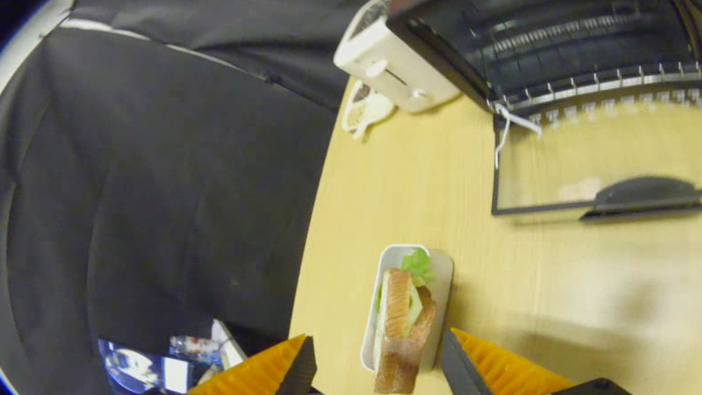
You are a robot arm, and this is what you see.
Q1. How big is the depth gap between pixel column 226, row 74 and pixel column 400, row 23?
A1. 547 mm

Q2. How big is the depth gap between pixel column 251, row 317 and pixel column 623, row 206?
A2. 803 mm

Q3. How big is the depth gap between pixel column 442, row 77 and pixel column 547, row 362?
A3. 173 mm

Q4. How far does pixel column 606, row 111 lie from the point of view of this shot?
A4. 195 mm

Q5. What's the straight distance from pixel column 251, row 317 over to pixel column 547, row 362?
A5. 1027 mm

